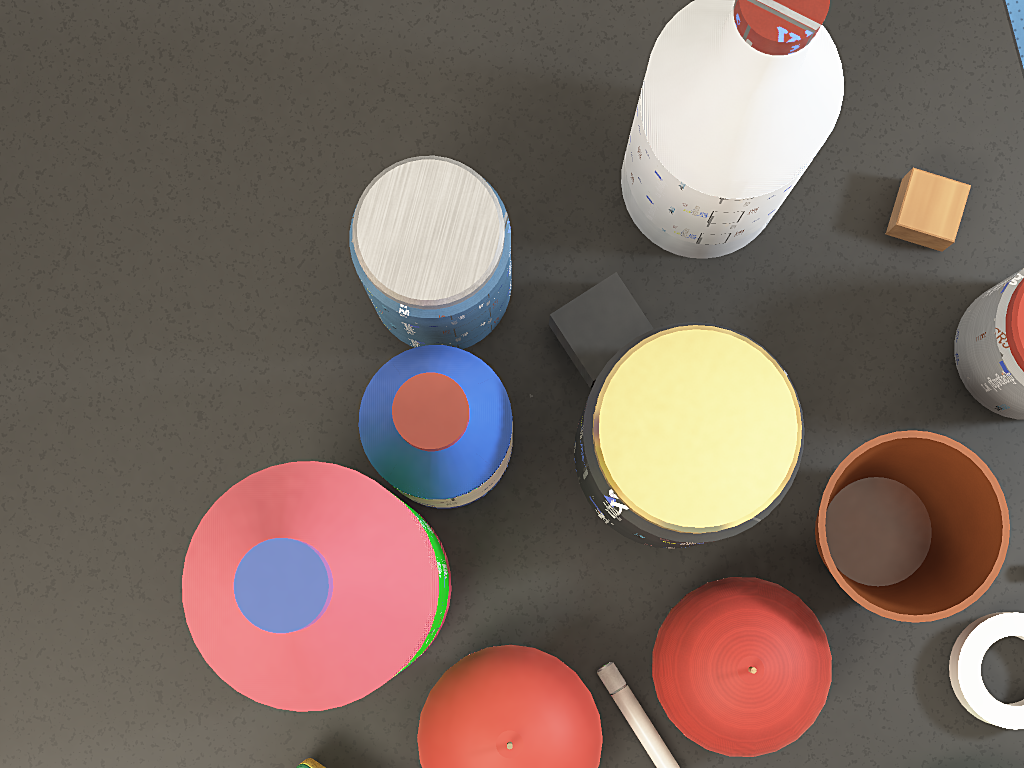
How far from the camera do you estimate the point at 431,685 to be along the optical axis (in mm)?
945

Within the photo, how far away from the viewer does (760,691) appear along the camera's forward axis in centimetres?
87.3

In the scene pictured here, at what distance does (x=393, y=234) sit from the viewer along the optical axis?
81.5 cm

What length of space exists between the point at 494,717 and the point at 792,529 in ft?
0.582

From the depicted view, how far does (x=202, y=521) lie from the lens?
0.719 m

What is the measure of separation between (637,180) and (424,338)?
0.384 feet

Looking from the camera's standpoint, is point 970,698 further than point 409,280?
Yes

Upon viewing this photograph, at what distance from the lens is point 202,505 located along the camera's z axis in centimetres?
95.4

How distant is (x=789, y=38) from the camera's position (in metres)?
0.668

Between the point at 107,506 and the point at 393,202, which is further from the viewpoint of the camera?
the point at 107,506

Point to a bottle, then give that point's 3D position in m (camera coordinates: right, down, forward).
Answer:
[437,426], at (-0.029, 0.017, 0.791)

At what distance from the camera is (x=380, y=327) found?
96.2cm

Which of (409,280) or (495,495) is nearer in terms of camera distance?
(409,280)

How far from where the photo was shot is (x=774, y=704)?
874mm

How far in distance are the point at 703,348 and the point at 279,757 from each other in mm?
294

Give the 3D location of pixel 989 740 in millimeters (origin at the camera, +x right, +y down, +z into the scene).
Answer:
(221, 165, 942)

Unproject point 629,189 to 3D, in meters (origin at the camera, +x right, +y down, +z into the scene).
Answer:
(0.054, -0.089, 0.932)

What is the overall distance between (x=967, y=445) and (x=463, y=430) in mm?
285
